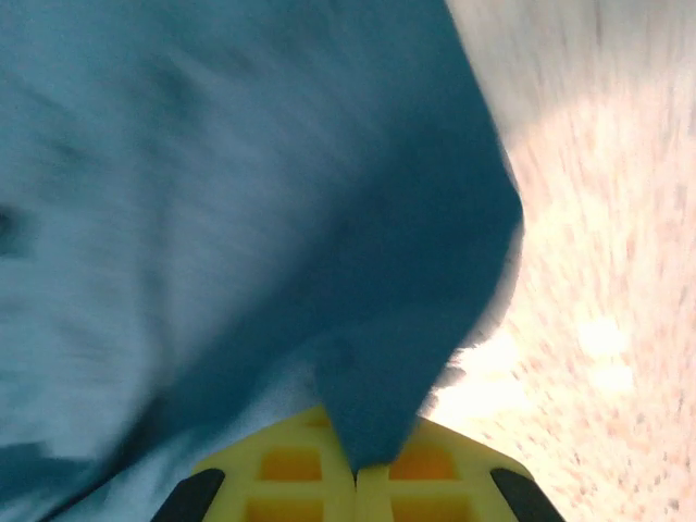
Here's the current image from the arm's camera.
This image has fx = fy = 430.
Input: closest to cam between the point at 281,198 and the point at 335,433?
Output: Going with the point at 335,433.
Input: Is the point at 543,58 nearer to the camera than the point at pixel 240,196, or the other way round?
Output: It looks like the point at 543,58 is nearer.
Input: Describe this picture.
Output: A yellow gripper pinches a piece of blue fabric above a pale, speckled, shiny surface, with some motion blur.
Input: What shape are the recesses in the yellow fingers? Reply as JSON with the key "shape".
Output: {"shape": "roughly rectangular"}
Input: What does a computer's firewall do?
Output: Filters network traffic
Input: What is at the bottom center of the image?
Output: It is a pair of yellow gripper fingers with orange-looking recesses.
